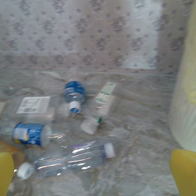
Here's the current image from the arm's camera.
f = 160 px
would 48 cm of forward travel leave the gripper short of the green-labelled bottle located at (101,102)
No.

Which direction, left or right, aligns the end effector with the blue-labelled bottle located at (32,134)?
Left.

So is the green-labelled bottle located at (101,102) left of the fingers, or right of them?
Right.

What's the z-distance of the blue-labelled bottle located at (32,134) from the camera, in centimeters? Round it.
About 39 cm.

